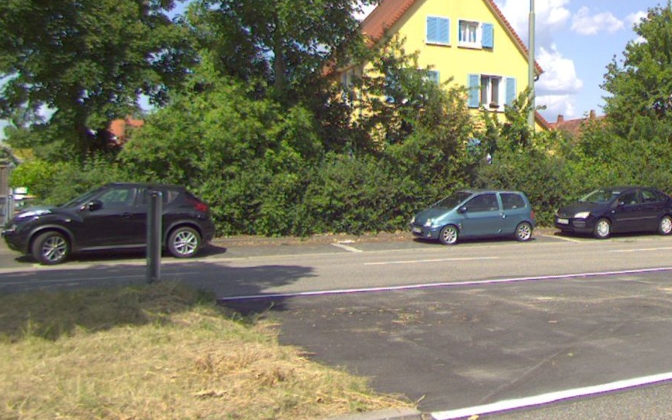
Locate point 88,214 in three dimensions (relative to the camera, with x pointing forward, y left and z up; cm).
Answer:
(1633, 489, -5)

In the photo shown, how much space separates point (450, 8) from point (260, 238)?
16695 mm

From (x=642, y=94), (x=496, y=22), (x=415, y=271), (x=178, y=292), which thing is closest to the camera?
(x=178, y=292)

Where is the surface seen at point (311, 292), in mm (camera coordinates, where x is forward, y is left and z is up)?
(9501, 265, -972)

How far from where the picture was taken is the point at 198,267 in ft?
42.6

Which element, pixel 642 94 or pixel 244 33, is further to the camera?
pixel 642 94

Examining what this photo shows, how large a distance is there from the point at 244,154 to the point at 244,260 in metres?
5.94

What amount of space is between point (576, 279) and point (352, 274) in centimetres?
330

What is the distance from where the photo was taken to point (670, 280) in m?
9.55

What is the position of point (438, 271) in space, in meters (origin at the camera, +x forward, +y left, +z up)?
(11.33, -1.58, -0.92)

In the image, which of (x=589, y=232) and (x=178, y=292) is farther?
(x=589, y=232)

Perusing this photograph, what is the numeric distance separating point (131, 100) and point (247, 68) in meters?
4.54

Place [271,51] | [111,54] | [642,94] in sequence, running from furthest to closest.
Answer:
[642,94]
[271,51]
[111,54]

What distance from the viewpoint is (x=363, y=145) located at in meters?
22.4

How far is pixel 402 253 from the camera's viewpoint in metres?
15.0

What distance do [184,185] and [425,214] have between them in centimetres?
613

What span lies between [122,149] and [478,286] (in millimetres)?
15317

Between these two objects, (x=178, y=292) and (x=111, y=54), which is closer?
(x=178, y=292)

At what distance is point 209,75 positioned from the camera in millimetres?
20526

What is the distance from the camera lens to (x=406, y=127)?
2332 centimetres

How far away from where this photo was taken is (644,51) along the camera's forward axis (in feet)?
83.1

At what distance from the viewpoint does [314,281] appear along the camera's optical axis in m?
10.6

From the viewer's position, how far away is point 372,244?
18217 millimetres
